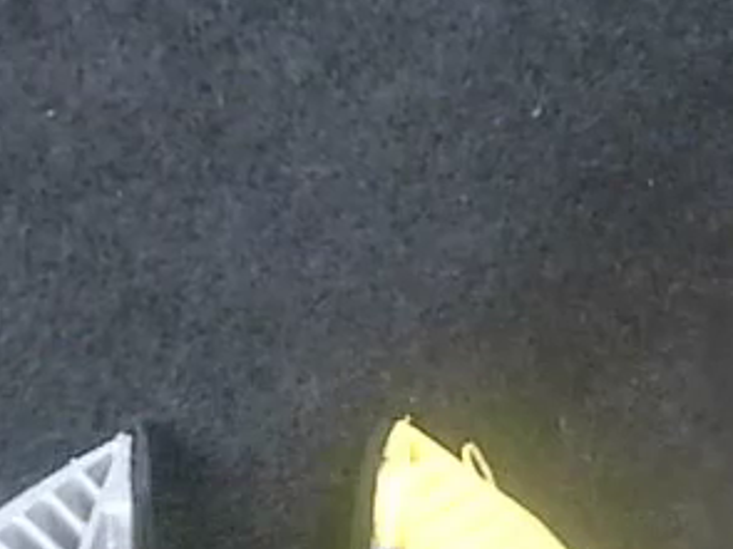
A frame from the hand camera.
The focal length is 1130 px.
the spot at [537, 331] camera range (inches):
5.5
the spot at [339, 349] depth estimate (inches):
5.3
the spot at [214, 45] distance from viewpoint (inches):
5.1
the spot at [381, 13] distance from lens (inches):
5.2
